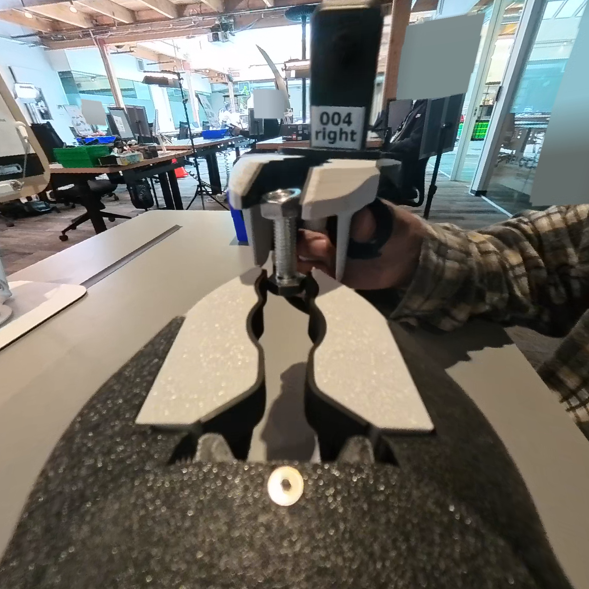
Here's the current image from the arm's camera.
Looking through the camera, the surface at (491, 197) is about 365.9 cm away.
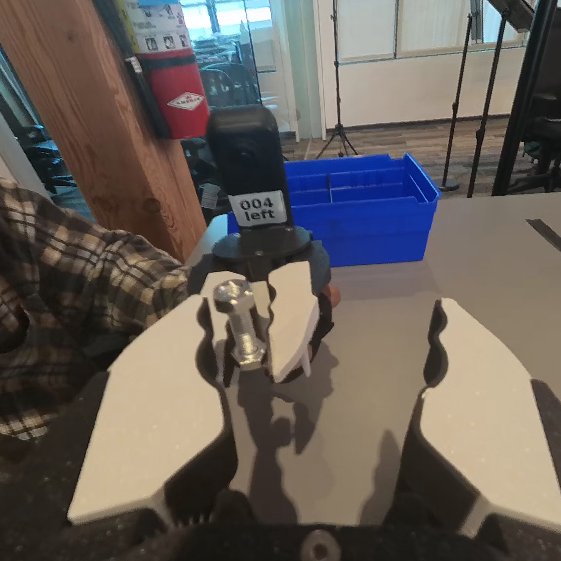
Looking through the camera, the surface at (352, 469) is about 25.0 cm away.
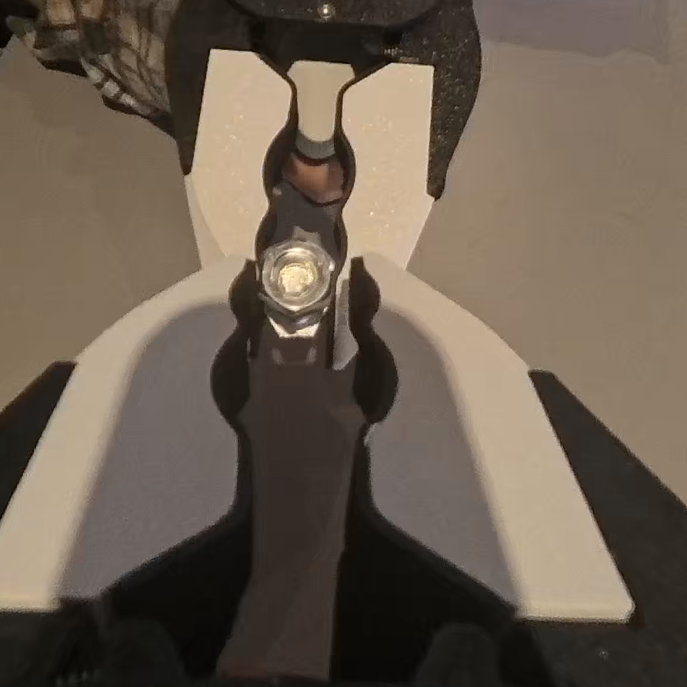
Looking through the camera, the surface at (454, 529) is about 7.3 cm away.
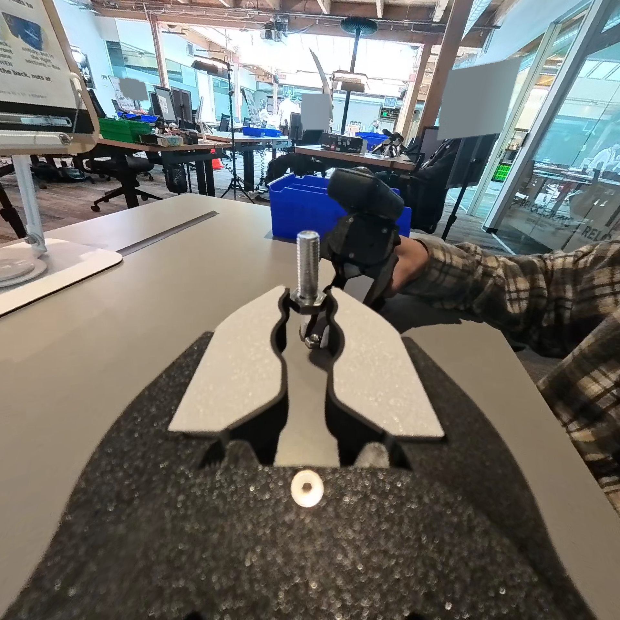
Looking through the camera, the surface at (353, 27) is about 272.1 cm away.
